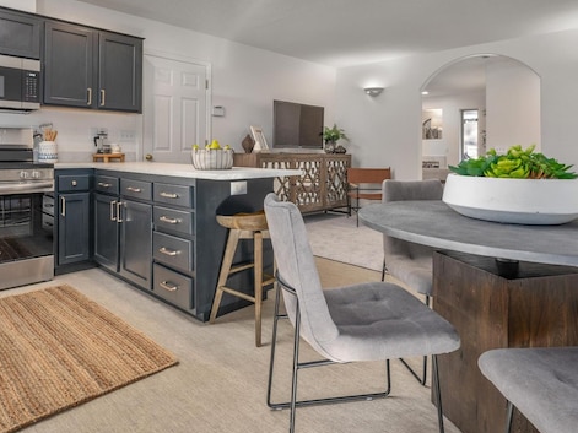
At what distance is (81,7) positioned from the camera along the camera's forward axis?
425cm

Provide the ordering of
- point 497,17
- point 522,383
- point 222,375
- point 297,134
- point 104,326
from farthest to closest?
point 297,134, point 497,17, point 104,326, point 222,375, point 522,383

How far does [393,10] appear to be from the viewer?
15.3ft

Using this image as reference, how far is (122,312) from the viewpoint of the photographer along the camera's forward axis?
2.79 metres

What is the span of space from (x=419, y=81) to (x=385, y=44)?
3.20 ft

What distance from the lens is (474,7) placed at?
4591 mm

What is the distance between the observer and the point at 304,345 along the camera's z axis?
7.70 ft

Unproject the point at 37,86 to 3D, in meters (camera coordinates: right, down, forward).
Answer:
(-2.14, -1.10, 3.56)

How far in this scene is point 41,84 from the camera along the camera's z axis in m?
3.60

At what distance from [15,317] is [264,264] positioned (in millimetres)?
1601

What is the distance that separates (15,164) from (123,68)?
4.99 feet

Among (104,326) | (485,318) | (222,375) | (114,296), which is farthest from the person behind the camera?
(114,296)

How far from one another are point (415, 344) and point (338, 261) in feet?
9.58

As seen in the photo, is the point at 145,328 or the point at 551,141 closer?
the point at 145,328

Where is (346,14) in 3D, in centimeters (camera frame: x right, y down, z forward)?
(64, -225, 476)

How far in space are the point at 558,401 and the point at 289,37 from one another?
5521 millimetres

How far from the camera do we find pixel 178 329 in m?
2.55

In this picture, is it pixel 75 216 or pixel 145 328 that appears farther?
pixel 75 216

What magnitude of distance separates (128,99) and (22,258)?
6.00 ft

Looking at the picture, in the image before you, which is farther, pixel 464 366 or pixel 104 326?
pixel 104 326

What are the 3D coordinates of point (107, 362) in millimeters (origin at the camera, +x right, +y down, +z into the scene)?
(-901, 723, 2109)

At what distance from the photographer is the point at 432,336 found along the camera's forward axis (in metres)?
1.25

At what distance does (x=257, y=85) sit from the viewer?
20.5ft
